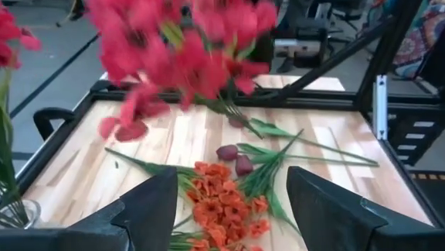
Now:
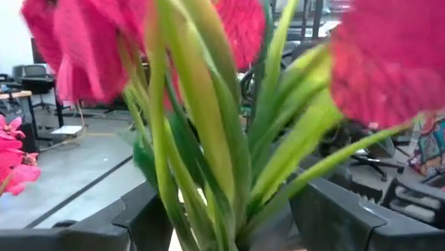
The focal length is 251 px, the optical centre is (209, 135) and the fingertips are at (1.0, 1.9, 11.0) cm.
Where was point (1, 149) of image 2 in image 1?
out of view
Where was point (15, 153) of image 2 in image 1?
[12, 26]
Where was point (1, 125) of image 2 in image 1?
out of view
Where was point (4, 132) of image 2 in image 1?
out of view
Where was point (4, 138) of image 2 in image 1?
out of view
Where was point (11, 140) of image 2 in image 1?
[3, 14]
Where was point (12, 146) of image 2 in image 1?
[6, 19]
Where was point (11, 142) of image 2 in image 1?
[4, 16]
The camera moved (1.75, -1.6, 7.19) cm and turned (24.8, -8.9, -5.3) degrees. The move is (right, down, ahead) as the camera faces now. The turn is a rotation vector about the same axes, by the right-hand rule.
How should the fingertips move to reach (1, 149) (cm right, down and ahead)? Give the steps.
Match in image 1: out of view, so can't triangulate
Depth: about 18.1 cm
Right of the camera: about -15.2 cm
Down from the camera: about 1.0 cm
Offset = (right, down, depth) - fingertips = (-15.2, 1.0, 18.1) - (1.0, 1.9, 11.0) = (-16.2, -0.9, 7.1) cm
Would closing now pinch that exact spot? no
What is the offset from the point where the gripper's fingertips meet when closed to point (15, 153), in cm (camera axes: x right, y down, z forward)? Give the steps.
Match in image 1: (12, 26)
Lens distortion: small
With the camera's turn undone = (12, 26) rotated by (-24.8, 8.9, 5.3) degrees = (86, 132)
Disparity in x = 86 - 15 = 71 px
Pixels from centre = 86 - 209 = -123 px
Depth = (focal length * move right - pixels from centre * move ahead) / disparity = (251 * 1.75 - (-123) * 7.19) / 71 = (439.25 - (-884.37)) / 71 = 1323.62 / 71 = 18.6 cm
Right of the camera: about -14.6 cm
Down from the camera: about 1.3 cm
Offset = (right, down, depth) - fingertips = (-14.6, 1.3, 18.6) - (1.0, 1.9, 11.0) = (-15.6, -0.6, 7.6) cm
Would closing now pinch that exact spot? no
